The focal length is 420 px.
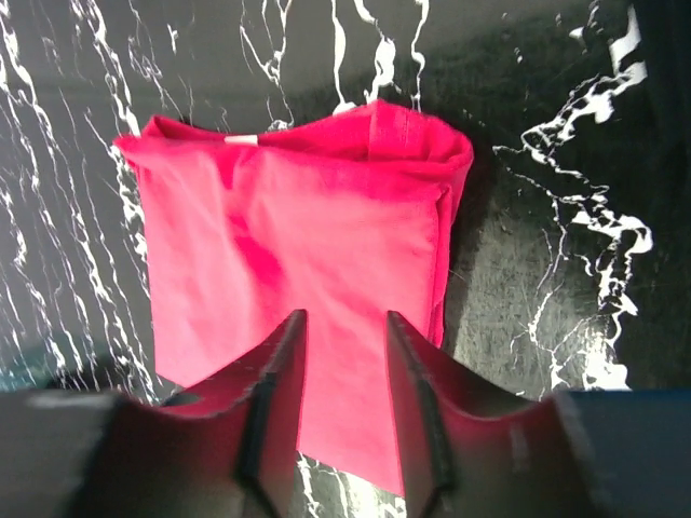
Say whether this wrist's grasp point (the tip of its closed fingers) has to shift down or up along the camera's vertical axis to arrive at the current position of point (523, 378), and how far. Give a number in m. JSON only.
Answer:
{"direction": "down", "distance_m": 0.040}

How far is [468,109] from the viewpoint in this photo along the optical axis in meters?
0.20

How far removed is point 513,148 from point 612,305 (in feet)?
0.27

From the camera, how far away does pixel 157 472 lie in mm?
40

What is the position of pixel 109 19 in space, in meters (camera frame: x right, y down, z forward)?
(-0.176, -0.178, 0.306)

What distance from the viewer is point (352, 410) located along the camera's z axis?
0.24 metres

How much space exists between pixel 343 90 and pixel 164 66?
0.485 ft

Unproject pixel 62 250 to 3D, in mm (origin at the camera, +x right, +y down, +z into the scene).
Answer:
(-309, -14, 449)

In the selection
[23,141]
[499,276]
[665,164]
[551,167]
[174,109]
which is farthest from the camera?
[23,141]

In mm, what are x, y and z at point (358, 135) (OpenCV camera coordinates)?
(5, -65, 214)

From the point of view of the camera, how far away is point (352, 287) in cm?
22.2

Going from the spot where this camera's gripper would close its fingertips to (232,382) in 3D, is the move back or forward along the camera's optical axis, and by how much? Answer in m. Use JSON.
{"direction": "back", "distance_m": 0.065}

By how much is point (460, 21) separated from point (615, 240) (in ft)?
0.39

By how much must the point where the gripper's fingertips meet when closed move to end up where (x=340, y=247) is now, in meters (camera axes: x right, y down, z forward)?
(-0.003, -0.028, 0.069)

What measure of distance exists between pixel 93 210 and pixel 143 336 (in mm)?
127

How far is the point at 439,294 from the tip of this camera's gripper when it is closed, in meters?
0.07

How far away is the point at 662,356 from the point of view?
0.18m

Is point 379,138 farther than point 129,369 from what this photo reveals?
No

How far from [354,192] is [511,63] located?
0.287 feet

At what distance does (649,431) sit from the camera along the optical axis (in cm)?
3.2

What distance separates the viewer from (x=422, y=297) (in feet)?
0.67

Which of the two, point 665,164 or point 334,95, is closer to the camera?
point 665,164

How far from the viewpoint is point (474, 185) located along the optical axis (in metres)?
0.20

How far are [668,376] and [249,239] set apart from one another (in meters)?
0.21

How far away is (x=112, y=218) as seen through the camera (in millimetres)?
379

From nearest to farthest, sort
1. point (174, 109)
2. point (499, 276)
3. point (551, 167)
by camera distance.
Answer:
point (551, 167), point (499, 276), point (174, 109)
